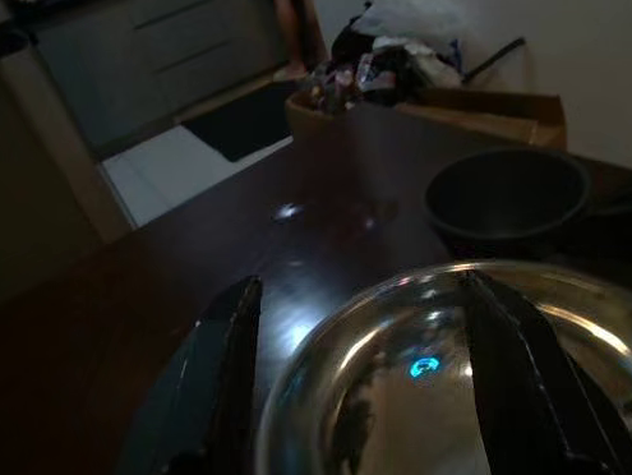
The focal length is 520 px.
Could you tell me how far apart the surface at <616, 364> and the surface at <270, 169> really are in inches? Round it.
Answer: It's about 16 inches.
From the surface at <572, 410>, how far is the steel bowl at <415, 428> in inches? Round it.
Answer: It's about 8 inches.
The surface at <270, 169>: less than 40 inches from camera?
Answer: Yes
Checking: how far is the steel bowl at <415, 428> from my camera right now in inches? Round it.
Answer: The camera is 10 inches from the steel bowl at <415, 428>.
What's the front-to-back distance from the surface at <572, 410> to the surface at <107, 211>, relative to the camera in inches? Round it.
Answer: That's about 35 inches.
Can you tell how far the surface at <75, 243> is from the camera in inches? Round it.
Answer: Its depth is about 37 inches.
